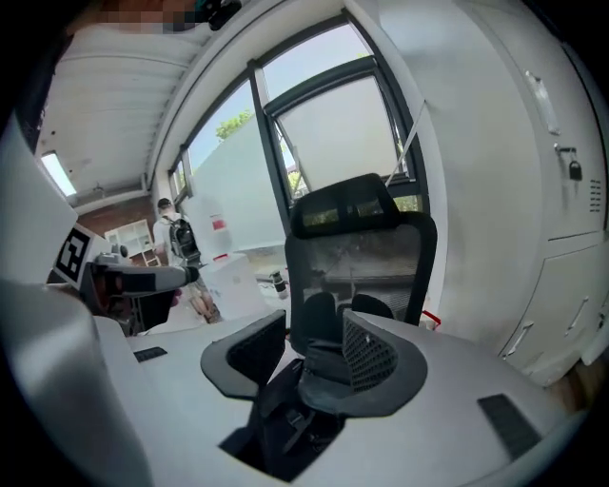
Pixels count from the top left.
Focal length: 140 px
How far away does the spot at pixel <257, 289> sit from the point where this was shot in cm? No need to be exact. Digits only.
105
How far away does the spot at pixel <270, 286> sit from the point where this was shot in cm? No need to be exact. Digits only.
138
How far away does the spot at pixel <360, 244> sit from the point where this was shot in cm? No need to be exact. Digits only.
42
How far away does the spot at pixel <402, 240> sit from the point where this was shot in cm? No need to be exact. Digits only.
35
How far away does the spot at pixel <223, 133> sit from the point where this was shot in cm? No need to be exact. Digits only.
119
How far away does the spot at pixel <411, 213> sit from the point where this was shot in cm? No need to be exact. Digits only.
34
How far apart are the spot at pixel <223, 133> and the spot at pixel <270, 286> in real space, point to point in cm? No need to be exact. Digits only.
171
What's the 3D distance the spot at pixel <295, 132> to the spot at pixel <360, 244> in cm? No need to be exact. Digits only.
107
